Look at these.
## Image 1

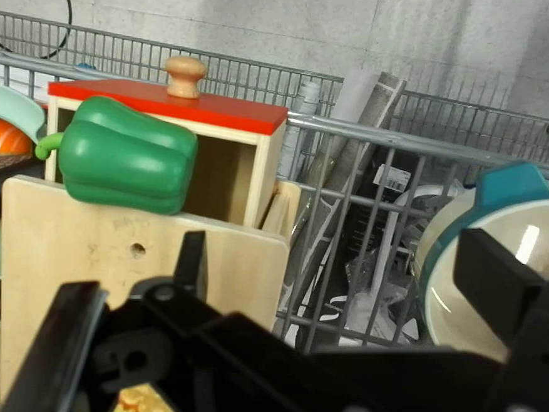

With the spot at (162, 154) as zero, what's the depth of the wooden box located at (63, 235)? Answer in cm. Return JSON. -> {"value_cm": 3.3}
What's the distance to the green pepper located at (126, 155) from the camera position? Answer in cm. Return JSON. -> {"value_cm": 19.0}
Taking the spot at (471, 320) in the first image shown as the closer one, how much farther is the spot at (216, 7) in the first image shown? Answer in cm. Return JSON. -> {"value_cm": 65.4}
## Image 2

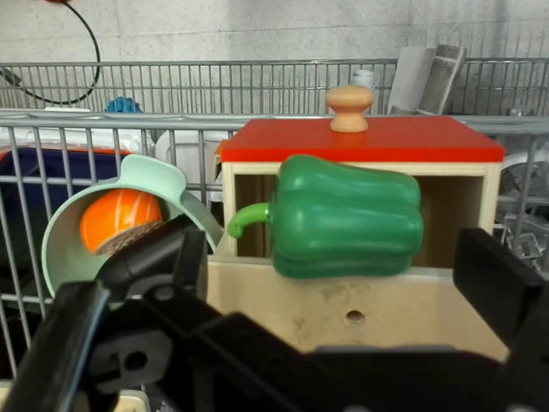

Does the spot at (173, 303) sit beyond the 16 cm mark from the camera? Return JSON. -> {"value": false}
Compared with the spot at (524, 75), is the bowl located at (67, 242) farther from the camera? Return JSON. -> {"value": false}
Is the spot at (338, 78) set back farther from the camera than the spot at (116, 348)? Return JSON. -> {"value": true}
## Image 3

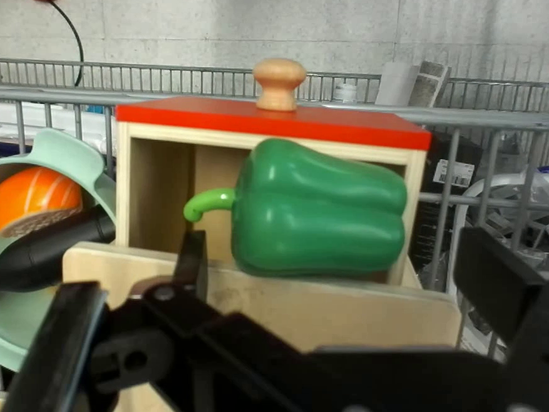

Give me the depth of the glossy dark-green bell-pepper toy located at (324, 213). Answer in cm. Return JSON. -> {"value_cm": 14.3}
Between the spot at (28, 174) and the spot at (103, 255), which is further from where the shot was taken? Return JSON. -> {"value": "spot at (28, 174)"}
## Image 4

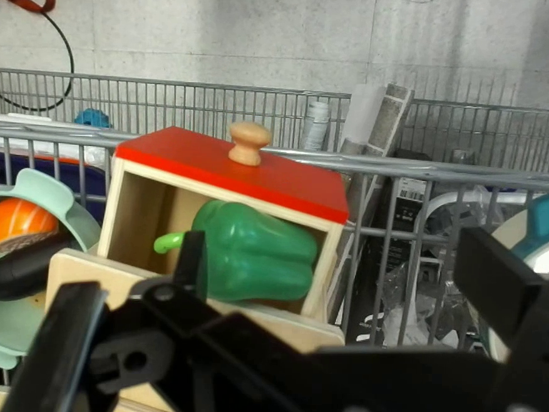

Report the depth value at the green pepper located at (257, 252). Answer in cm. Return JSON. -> {"value_cm": 19.3}
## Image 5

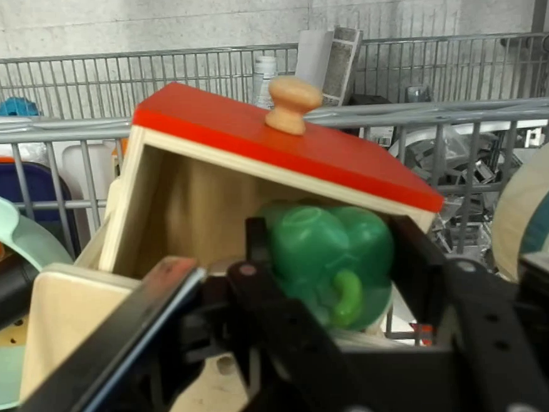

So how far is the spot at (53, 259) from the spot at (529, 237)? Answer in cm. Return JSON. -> {"value_cm": 23.3}
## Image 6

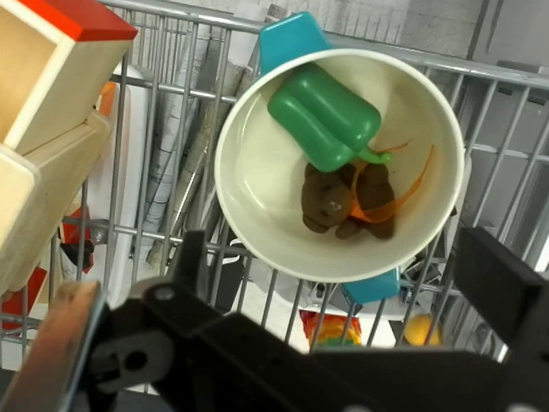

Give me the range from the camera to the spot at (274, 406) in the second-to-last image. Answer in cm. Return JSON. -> {"value_cm": 8.3}
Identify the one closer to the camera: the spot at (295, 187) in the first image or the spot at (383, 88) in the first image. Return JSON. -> {"value": "spot at (295, 187) in the first image"}
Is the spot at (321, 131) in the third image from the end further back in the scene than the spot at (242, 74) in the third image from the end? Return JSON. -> {"value": false}
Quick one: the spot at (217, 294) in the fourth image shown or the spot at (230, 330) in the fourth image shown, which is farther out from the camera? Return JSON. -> {"value": "spot at (217, 294) in the fourth image shown"}
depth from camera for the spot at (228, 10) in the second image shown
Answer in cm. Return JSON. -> {"value_cm": 92.3}
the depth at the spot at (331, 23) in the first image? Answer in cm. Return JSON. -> {"value_cm": 93.2}
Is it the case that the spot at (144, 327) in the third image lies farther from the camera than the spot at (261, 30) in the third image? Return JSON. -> {"value": false}
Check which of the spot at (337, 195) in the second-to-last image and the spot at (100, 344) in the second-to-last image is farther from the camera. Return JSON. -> {"value": "spot at (337, 195) in the second-to-last image"}
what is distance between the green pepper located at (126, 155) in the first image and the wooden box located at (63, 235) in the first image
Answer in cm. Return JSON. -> {"value_cm": 6.7}
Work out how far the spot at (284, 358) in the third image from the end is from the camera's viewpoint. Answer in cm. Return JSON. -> {"value_cm": 8.5}
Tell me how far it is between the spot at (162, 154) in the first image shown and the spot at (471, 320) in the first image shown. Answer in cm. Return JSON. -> {"value_cm": 21.9}
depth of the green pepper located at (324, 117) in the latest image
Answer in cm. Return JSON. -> {"value_cm": 24.3}
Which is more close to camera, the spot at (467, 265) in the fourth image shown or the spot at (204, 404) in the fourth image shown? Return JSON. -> {"value": "spot at (204, 404) in the fourth image shown"}
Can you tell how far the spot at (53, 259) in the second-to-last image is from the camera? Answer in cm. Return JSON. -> {"value_cm": 22.7}
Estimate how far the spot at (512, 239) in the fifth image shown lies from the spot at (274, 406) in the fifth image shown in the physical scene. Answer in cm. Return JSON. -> {"value_cm": 20.1}
